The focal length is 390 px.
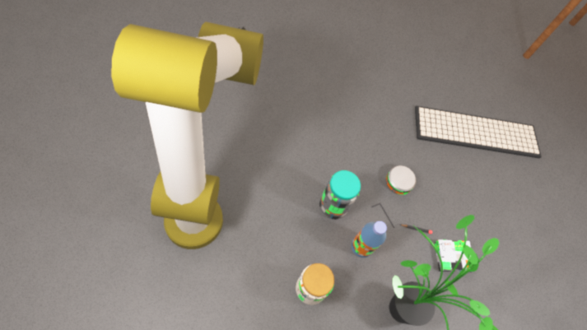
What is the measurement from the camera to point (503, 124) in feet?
4.300

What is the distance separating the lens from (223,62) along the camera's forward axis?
2.264 ft

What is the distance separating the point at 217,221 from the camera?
1022 millimetres

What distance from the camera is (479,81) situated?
1.414 metres

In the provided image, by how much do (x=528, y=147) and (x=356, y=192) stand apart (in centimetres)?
71.5

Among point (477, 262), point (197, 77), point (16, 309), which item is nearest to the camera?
point (197, 77)

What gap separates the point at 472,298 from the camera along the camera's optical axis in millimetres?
1039

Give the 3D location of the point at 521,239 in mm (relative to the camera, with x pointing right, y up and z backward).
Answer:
(675, -222, -1134)

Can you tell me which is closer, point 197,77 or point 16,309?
point 197,77

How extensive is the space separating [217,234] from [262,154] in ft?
0.891

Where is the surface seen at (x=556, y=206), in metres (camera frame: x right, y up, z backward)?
(0.830, -0.133, -1.201)

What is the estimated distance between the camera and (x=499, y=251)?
110.9cm

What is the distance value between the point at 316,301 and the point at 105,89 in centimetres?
87.0

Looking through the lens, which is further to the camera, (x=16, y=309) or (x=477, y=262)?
(x=16, y=309)

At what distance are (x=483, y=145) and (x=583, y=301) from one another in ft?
1.708

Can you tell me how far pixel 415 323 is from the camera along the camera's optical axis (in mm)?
907

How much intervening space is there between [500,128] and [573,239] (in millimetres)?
404

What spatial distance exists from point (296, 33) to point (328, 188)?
0.689 meters

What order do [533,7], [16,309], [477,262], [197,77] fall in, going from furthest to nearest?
[533,7]
[16,309]
[477,262]
[197,77]

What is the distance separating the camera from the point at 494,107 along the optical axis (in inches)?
53.69

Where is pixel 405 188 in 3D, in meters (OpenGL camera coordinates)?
(0.326, -0.069, -1.129)

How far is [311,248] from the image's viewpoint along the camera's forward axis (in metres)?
1.053
